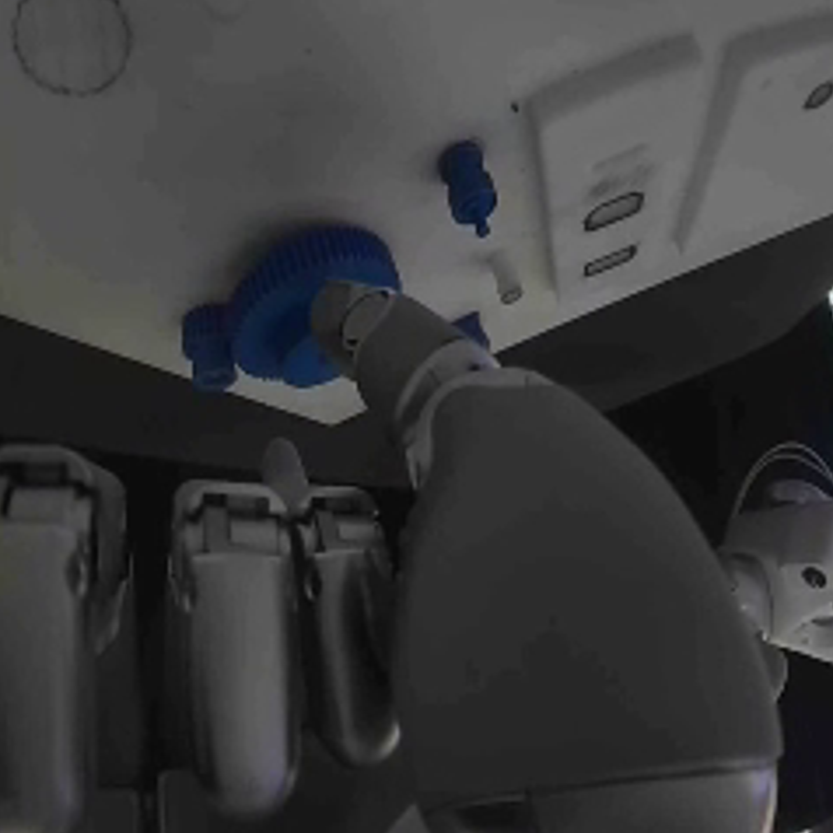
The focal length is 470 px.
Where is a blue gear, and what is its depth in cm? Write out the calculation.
Location: (271, 337)
Endpoints: (255, 373), (362, 231)
Size in the image = √((362 - 255)² + (373 - 231)²) = 178 px
Actual size ≈ 5.7 cm
Depth = focal length × actual size / size in the image = 470 × 5.7 / 178 = 15.1 cm
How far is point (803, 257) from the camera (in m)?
0.265
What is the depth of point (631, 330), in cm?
32.5
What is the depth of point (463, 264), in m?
0.182
